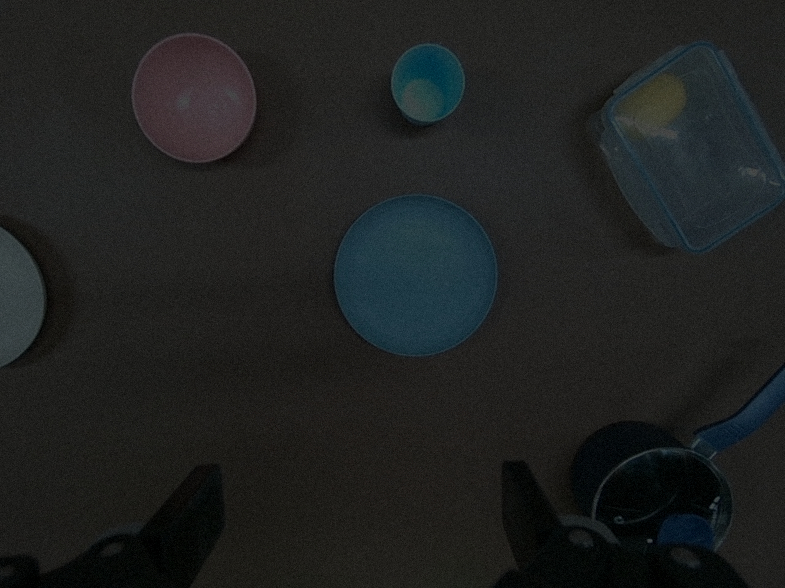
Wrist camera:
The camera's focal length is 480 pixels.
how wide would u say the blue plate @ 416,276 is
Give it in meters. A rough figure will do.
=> 0.20 metres
